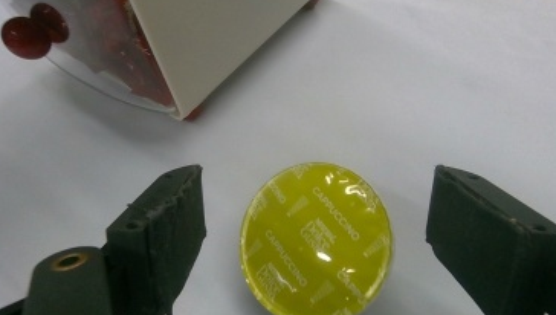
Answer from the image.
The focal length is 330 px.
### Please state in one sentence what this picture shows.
The picture shows a capsule with a yellow-green lid marked "CAPPUCCINO" on a white surface between two dark gripper fingers, with part of a cream and clear object with red parts behind it.

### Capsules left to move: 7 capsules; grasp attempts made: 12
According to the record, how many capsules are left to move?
There are 7 capsules left to move.

### distance from camera to the red knob @ (26, 28)? (Unit: centimetres) Round it. Say it as you would aloud.
fourteen centimetres

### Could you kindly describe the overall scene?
A round capsule with a shiny yellow-green lid printed with the word "CAPPUCCINO" rests on a plain white surface. Dark gripper fingers are visible on either side of it. At the upper left is part of an object with a cream panel, a clear section and red rounded parts.

